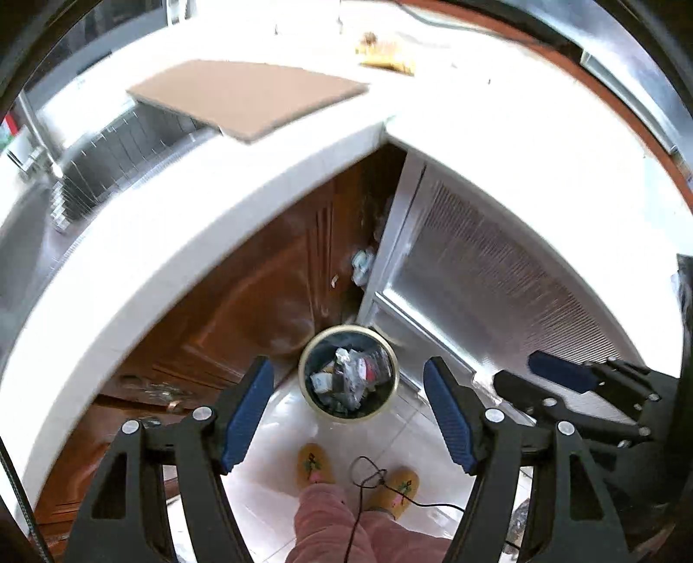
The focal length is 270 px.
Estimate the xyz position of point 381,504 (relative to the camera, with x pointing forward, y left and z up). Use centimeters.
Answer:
(61.8, -10.8, -63.6)

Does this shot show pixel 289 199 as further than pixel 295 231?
No

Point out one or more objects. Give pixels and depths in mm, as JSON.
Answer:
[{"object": "white floor tiles", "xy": [277, 451], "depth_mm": 721}, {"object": "white tabletop", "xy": [477, 121], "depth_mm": 233}, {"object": "trash bin", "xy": [349, 373], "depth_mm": 695}]

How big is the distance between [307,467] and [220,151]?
0.81 metres

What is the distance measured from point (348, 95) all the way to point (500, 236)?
20.8 centimetres

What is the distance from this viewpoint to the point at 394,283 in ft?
1.47

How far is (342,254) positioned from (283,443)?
648mm

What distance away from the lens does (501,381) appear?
0.458 ft

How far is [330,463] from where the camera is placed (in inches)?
28.28

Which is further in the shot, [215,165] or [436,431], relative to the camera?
[436,431]

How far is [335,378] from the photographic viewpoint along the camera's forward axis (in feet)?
2.32

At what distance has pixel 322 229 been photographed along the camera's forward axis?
0.31 metres

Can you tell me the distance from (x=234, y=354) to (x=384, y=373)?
419 mm

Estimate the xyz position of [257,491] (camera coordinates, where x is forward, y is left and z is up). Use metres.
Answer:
(0.652, 0.283, -0.633)

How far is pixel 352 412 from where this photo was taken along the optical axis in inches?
26.88

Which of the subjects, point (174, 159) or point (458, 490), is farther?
point (458, 490)

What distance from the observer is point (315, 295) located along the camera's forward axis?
0.46 meters

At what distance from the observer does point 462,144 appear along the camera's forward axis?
0.20 meters
